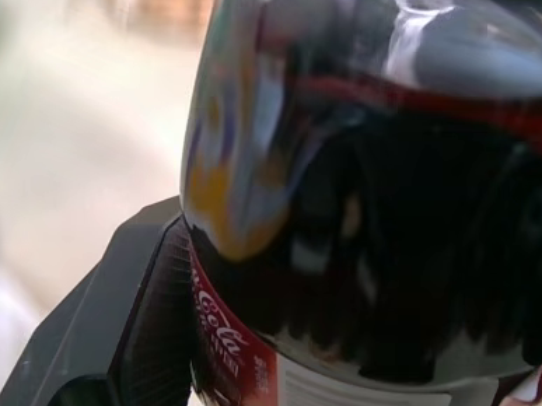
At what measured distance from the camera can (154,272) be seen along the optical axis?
0.231ft

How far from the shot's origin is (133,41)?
0.35m

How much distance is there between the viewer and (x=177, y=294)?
0.07 metres

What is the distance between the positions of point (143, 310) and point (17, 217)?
0.739 ft

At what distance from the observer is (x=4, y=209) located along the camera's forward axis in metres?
0.27

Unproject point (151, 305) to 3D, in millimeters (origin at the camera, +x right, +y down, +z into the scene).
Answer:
(-14, 12, 67)

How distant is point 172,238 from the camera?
0.07 m

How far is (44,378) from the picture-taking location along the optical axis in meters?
0.06

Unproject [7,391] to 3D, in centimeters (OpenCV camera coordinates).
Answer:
(-2.8, 2.0, 6.1)

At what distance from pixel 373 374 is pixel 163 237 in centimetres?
3.3

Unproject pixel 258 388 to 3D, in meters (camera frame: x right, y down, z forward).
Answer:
(-0.001, 0.021, 0.065)

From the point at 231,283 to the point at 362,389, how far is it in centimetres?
1.8

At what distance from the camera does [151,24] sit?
364mm

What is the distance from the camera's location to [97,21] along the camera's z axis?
363 mm

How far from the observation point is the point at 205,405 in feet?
0.25
